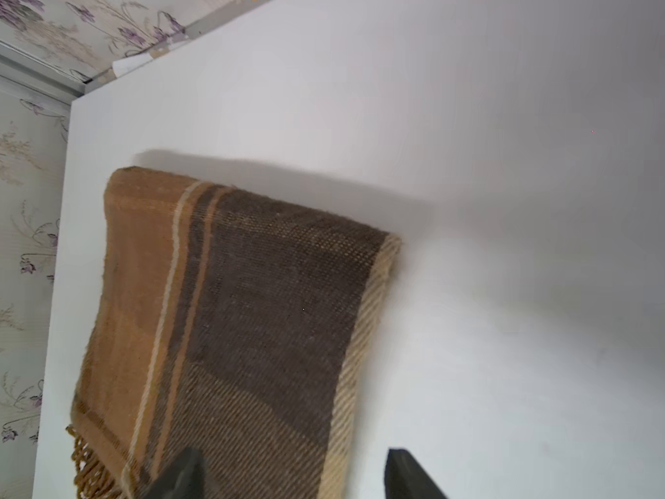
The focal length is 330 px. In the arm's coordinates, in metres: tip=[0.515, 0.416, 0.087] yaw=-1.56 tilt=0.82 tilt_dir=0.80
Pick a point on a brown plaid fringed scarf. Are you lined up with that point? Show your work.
Brown plaid fringed scarf: pixel (243, 282)
Going straight down, the gripper lands at: (386, 406)
Error right in the image ≈ -0.068 m
Error up in the image ≈ 0.057 m
Image right, in the arm's axes = (cos(yaw), sin(yaw)) = (cos(-1.56), sin(-1.56)) = (0.011, -1.000)
Image up, in the arm's axes = (-sin(yaw), cos(yaw)) = (1.000, 0.011)
Move = error right × image right + error up × image up = -0.068 × (0.011, -1.000) + 0.057 × (1.000, 0.011) = (0.056, 0.069) m
New position = tip + move = (0.515, 0.416) + (0.056, 0.069) = (0.571, 0.485) m
Length of the move = √(0.056² + 0.069²) = 0.089 m
Lined up (within 0.02 m)? 0.089 ≥ 0.02, so no
